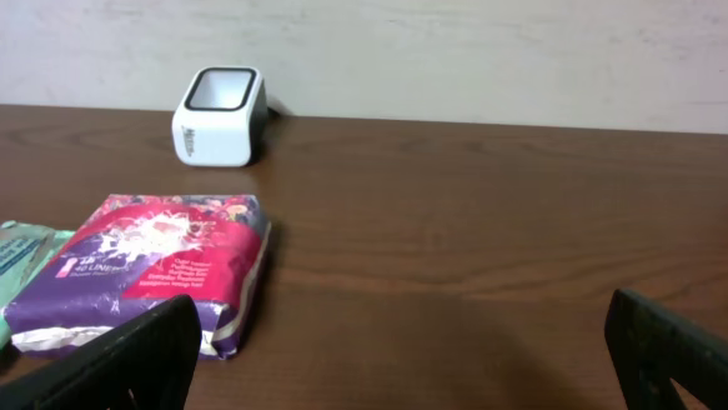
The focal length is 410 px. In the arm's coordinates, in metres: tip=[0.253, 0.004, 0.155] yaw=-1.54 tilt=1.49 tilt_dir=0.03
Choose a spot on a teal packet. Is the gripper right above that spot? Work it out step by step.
Teal packet: pixel (31, 243)
Spot straight below the gripper: below the picture
Error right in the picture ≈ -0.278 m
Error up in the picture ≈ 0.178 m
Picture right, in the arm's axes = (cos(yaw), sin(yaw)) = (cos(-1.54), sin(-1.54)) = (0.031, -1.000)
Picture up, in the arm's axes = (-sin(yaw), cos(yaw)) = (1.000, 0.031)
Move = error right × picture right + error up × picture up = -0.278 × (0.031, -1.000) + 0.178 × (1.000, 0.031) = (0.169, 0.284) m
New position = tip + move = (0.253, 0.004) + (0.169, 0.284) = (0.422, 0.288) m
Length of the move = √(0.169² + 0.284²) = 0.330 m
Lined up (within 0.02 m)? 0.330 ≥ 0.02, so no
